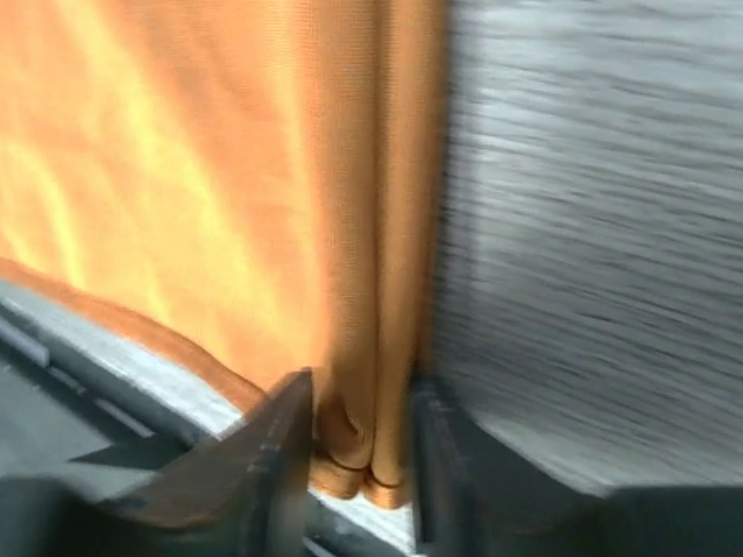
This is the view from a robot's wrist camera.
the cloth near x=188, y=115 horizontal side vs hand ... left
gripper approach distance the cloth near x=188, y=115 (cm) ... 6
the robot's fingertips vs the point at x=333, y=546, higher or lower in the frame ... higher
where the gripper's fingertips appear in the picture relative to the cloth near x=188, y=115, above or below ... below
